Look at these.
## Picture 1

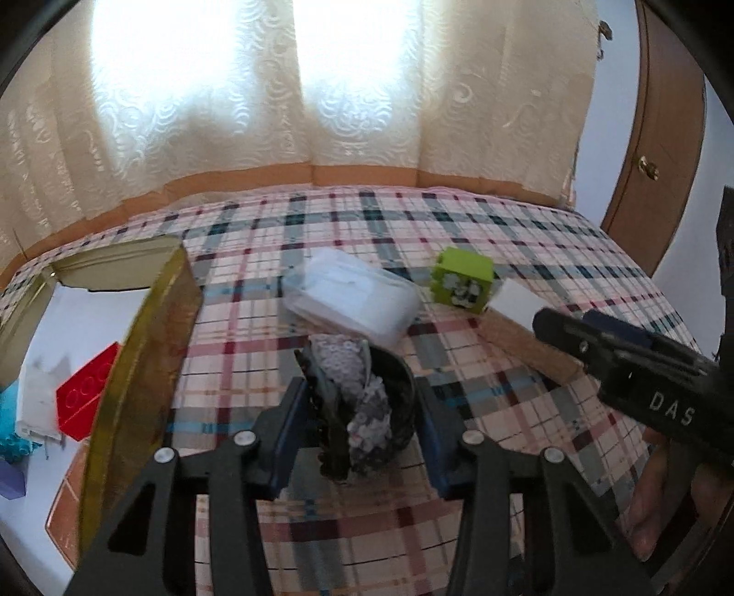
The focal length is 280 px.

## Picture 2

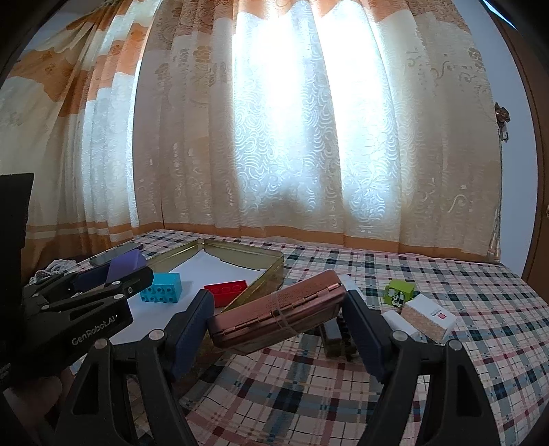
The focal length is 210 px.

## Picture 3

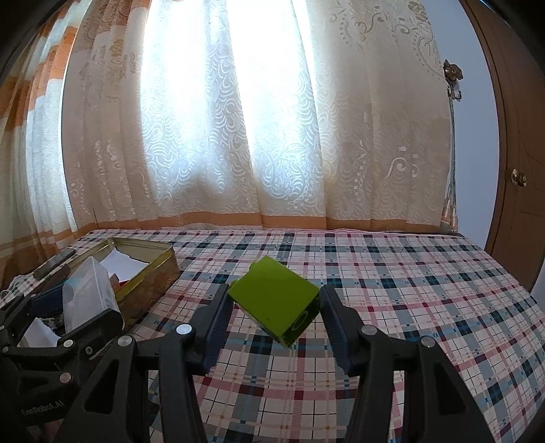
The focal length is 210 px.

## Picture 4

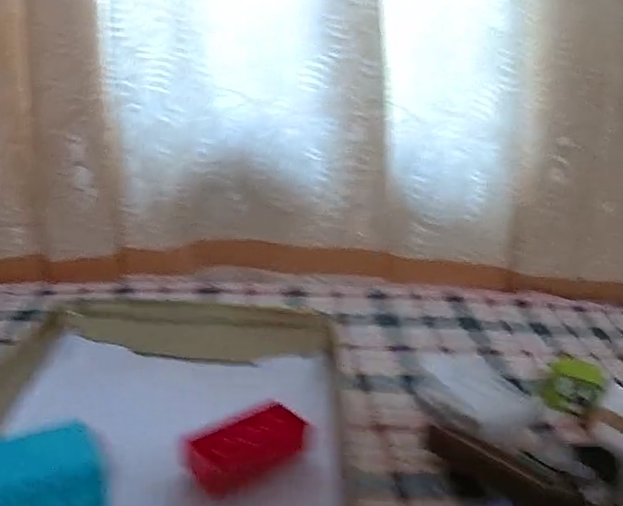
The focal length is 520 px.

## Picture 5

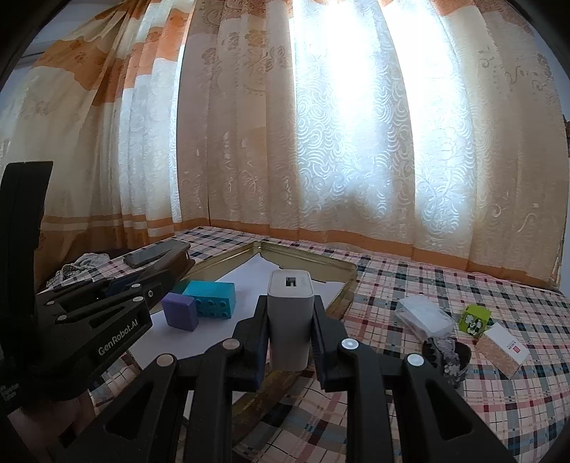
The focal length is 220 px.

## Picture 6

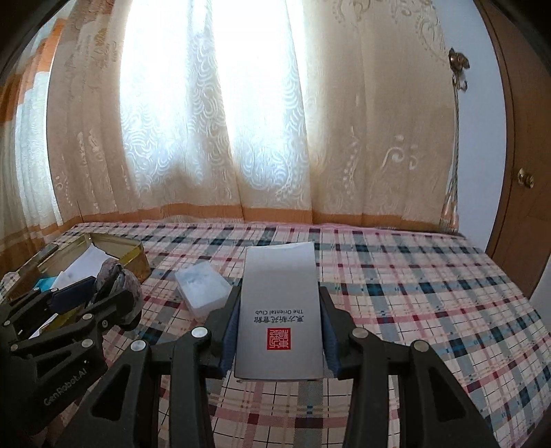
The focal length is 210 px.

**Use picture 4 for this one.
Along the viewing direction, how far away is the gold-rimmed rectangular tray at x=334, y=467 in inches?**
10.3 inches.

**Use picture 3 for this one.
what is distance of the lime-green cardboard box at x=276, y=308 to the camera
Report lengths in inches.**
3.8 inches.

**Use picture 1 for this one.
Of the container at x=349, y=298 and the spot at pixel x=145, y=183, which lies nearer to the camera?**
The container at x=349, y=298.

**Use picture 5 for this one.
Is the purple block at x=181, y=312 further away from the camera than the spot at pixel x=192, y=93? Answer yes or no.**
No.

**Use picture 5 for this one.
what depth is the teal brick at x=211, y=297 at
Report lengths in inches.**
9.8 inches.

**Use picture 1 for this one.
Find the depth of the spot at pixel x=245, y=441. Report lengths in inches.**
2.9 inches.

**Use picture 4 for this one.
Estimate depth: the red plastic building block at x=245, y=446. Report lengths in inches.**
9.7 inches.

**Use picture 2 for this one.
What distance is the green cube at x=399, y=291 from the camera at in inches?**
10.4 inches.

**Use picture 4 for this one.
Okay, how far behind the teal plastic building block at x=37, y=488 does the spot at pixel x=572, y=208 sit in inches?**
14.5 inches.

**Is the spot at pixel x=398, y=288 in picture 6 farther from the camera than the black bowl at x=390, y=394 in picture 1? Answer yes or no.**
Yes.

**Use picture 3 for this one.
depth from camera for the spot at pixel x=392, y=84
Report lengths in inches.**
11.5 inches.

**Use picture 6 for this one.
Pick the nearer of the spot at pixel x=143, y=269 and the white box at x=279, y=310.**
The white box at x=279, y=310.

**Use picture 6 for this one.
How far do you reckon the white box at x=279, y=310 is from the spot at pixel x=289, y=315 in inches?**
0.2 inches.

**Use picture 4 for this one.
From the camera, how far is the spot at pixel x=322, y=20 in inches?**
17.8 inches.

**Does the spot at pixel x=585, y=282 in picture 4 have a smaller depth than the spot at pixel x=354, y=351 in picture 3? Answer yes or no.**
No.

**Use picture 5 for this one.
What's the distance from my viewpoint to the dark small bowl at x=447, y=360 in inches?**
5.7 inches.

